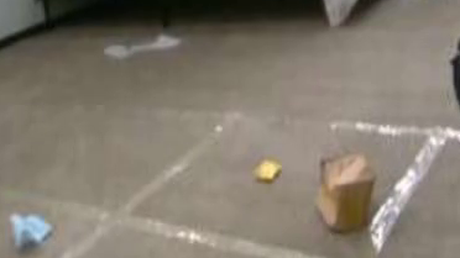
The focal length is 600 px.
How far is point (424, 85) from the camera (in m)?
1.854
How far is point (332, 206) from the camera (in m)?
1.252
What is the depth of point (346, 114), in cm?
177.5
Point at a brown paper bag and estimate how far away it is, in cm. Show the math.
Pixel: (346, 178)
Edges: (321, 189), (371, 196)
Size in pixels = √((371 − 321)² + (196 − 189)²) = 50 px
Physical size ≈ 10.1 cm
Depth = focal length × physical size ÷ size in pixels = 600 × 10.1 ÷ 50 = 121.2 cm
